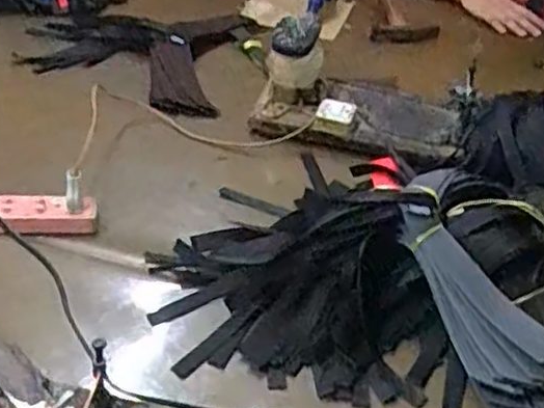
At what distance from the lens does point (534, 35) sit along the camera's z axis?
135.5cm

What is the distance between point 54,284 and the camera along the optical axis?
0.741 m

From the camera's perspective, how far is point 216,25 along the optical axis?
3.923ft

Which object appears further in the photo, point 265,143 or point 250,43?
point 250,43

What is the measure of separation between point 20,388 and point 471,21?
1.002 metres

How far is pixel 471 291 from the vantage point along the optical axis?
0.665 m

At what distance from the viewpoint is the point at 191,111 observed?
1049 mm

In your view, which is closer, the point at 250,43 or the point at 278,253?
the point at 278,253

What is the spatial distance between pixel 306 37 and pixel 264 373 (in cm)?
48.4

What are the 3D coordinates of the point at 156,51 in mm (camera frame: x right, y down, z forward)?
(-177, -233, 1137)

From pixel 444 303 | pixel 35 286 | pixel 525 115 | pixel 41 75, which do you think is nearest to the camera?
pixel 444 303

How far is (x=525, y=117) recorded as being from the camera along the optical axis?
3.116 ft

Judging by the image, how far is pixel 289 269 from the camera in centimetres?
74.3

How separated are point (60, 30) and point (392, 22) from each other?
0.565 metres

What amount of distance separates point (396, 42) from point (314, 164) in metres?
0.395

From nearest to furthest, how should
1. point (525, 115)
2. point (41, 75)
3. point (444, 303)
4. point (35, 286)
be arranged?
point (444, 303)
point (35, 286)
point (525, 115)
point (41, 75)

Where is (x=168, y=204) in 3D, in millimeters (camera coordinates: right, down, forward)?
(-122, 0, 883)

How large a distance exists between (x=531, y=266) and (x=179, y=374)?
1.124 ft

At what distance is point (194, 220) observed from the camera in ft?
2.867

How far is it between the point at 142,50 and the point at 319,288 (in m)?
0.569

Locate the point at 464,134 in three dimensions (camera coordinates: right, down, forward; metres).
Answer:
(0.251, -0.091, 0.962)

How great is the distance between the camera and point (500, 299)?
2.149 feet

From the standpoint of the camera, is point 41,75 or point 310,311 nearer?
point 310,311
